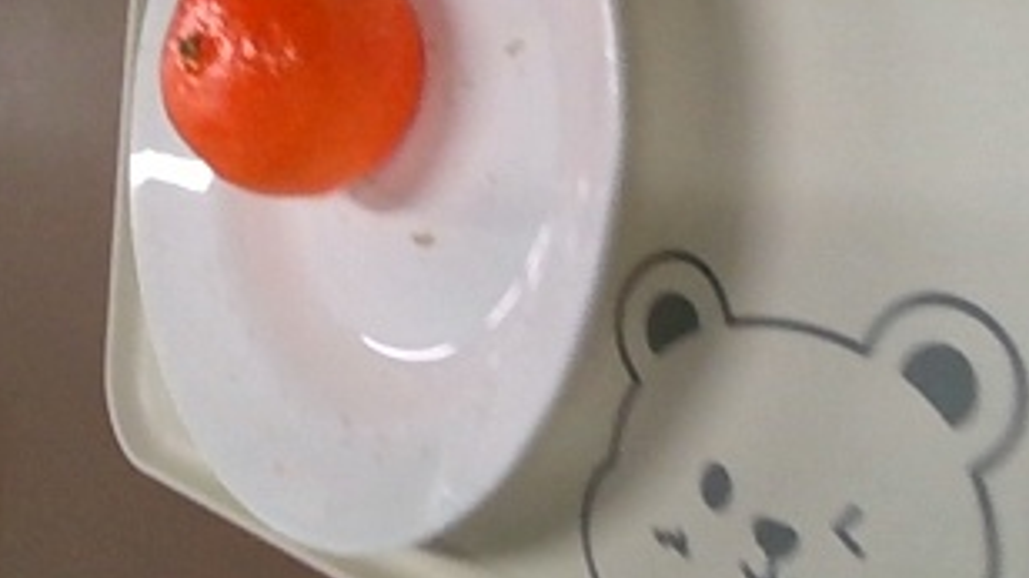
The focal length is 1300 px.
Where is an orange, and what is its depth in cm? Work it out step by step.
Location: (292, 41)
Edge pixels: (162, 61), (422, 61)
Size in pixels = 422 - 162 = 260 px
Actual size: about 7.1 cm
Distance from the camera = focal length * actual size / size in pixels = 1300 * 7.1 / 260 = 35.5 cm
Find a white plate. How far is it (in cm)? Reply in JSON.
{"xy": [369, 342], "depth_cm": 37.8}
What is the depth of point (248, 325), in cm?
41.6
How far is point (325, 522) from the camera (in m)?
0.359
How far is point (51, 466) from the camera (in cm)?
55.9
